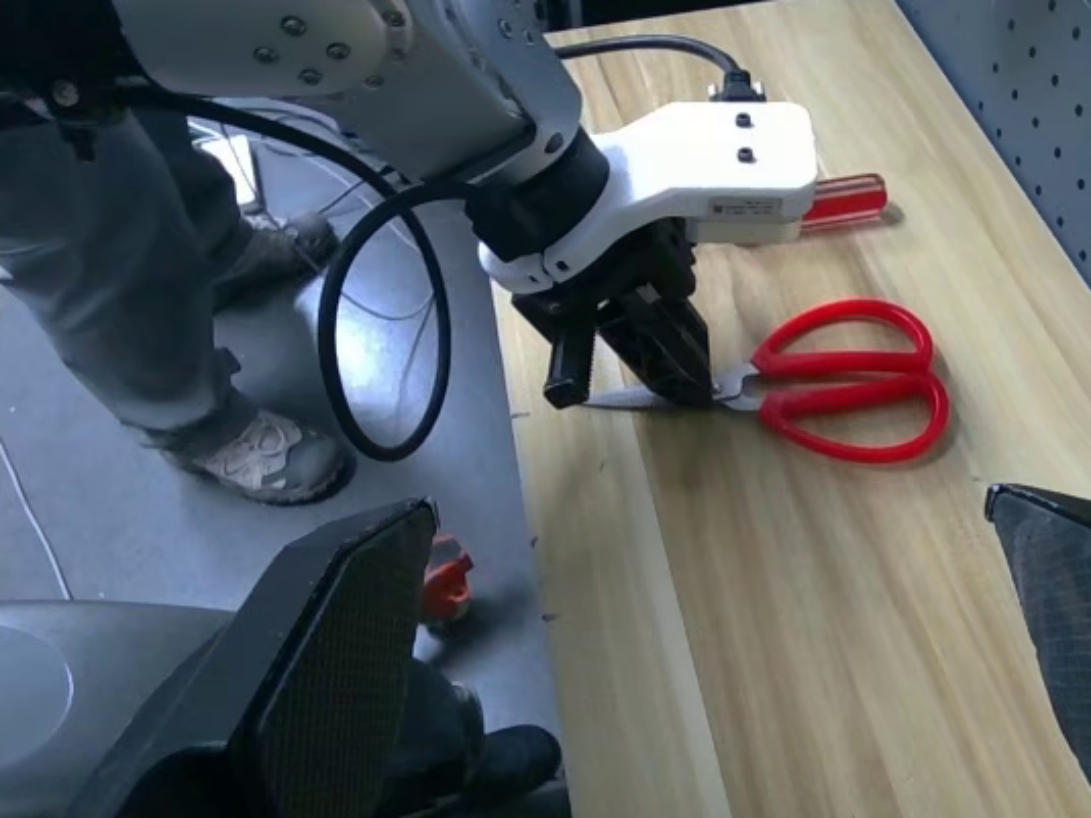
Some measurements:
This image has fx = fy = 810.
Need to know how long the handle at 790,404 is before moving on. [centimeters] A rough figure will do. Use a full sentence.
The longest measurement of the handle at 790,404 is around 7 cm.

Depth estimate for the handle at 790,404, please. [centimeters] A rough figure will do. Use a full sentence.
The handle at 790,404 has a depth from the camera of 35 cm.

